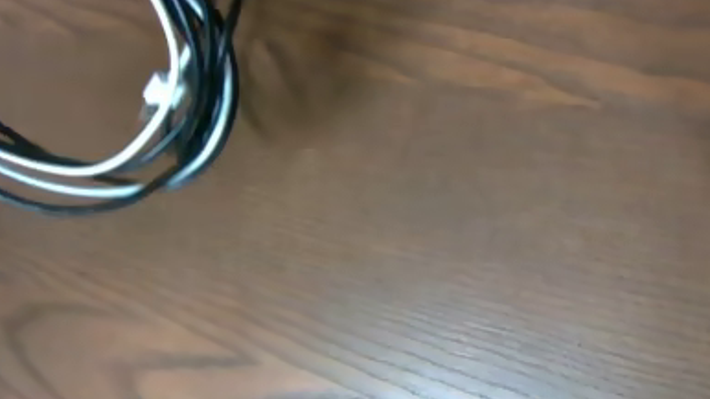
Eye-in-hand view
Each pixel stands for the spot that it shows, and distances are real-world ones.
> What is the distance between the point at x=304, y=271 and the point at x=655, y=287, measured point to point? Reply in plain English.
Between the point at x=304, y=271 and the point at x=655, y=287, the distance is 7.7 inches.
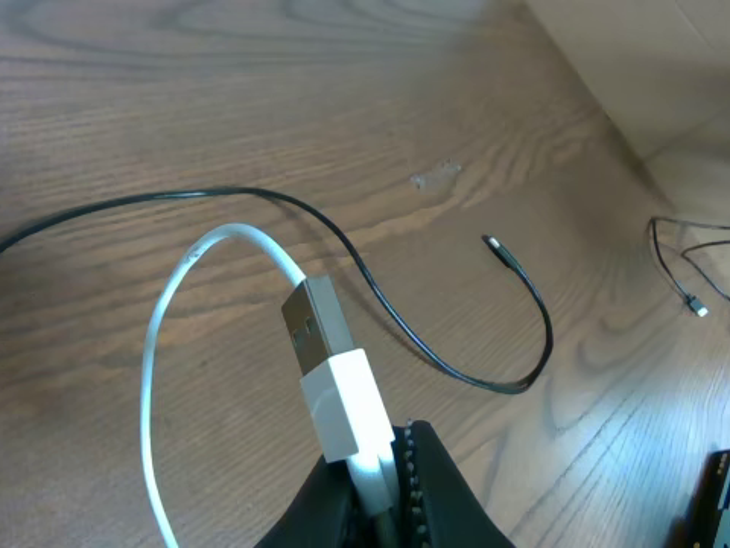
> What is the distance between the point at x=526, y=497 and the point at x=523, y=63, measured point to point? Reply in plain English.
Between the point at x=526, y=497 and the point at x=523, y=63, the distance is 24.4 inches.
